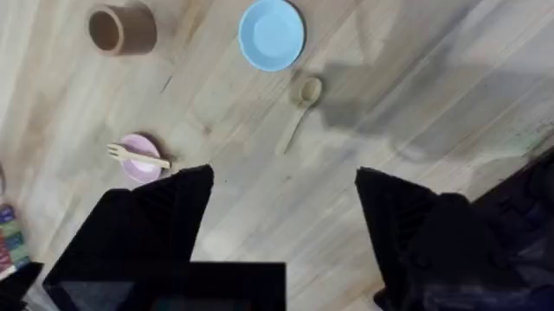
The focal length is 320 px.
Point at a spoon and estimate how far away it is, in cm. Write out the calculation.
Pixel: (312, 86)
Endpoints: (279, 154), (317, 78)
Span in the image = √((317 - 279)² + (154 - 78)²) = 85 px
Actual span ≈ 10.9 cm
Depth = focal length × actual span / span in the image = 320 × 10.9 / 85 = 41.0 cm
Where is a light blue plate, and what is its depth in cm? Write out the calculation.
Pixel: (272, 25)
Endpoints: (239, 35), (304, 35)
Span in the image = 304 - 239 = 65 px
Actual span ≈ 7.7 cm
Depth = focal length × actual span / span in the image = 320 × 7.7 / 65 = 37.9 cm
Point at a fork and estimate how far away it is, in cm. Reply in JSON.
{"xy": [118, 151], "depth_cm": 48.4}
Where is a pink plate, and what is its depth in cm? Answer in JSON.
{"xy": [143, 172], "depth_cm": 49.8}
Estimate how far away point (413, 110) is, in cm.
34.9
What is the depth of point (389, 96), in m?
0.352
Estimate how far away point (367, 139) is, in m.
0.375
